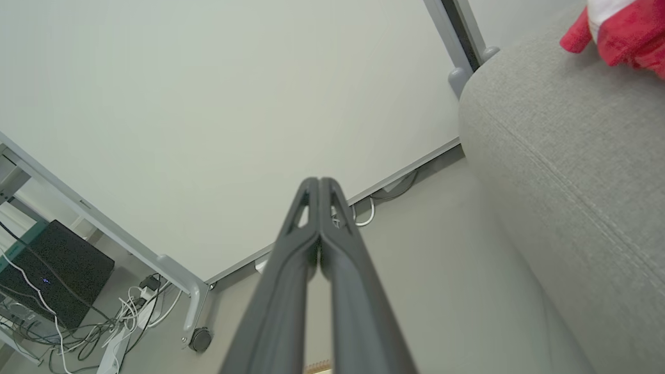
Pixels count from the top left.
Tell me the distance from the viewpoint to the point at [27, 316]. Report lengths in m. The camera is separated from the point at [27, 316] by 1.409 meters.
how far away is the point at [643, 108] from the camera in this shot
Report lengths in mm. Seen from the camera, the point at [643, 108] lies at a depth of 223 millimeters.
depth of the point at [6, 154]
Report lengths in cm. The point at [6, 154] has a depth from the camera of 86.7 centimeters.
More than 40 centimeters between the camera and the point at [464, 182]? yes
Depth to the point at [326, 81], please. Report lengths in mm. In camera coordinates, the point at [326, 81] has a depth of 687 millimeters.
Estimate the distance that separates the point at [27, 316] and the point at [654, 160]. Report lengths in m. The Euclidean distance from the point at [27, 316] to the point at [654, 160] measures 2.157 meters.
